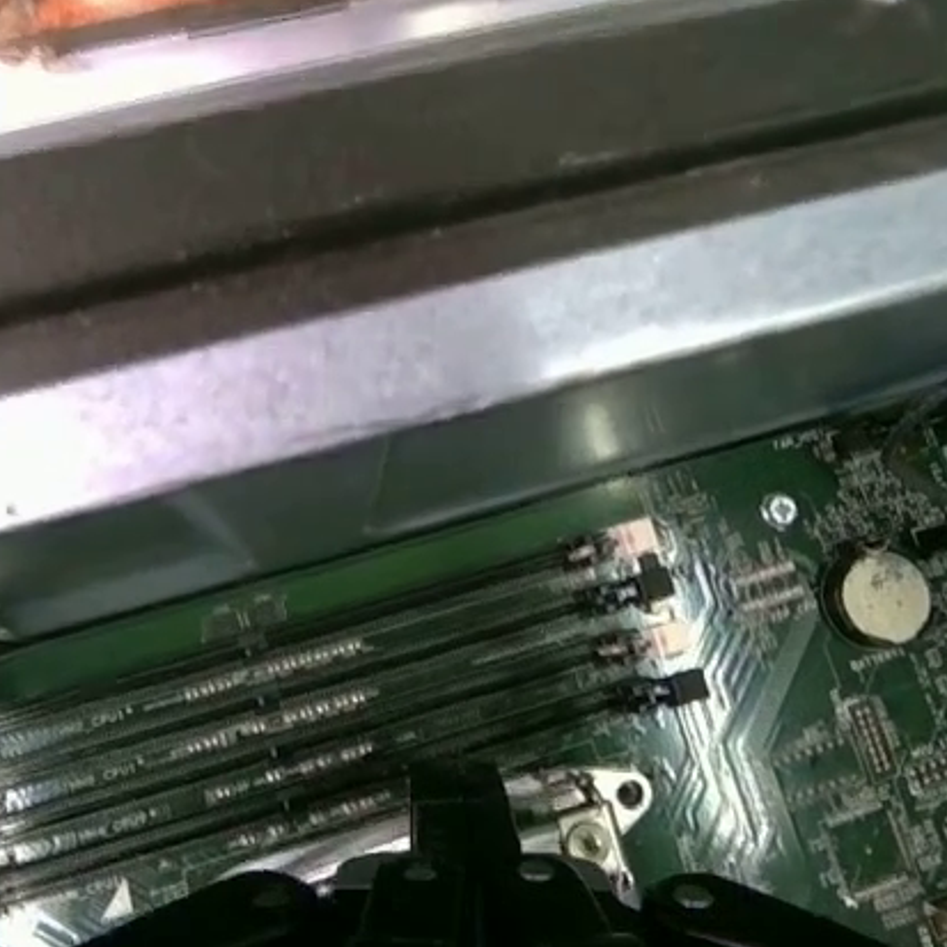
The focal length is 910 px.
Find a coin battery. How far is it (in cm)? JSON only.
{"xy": [883, 595], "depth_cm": 19.4}
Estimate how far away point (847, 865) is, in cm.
18.7
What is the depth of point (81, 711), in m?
0.179
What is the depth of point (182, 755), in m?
0.179
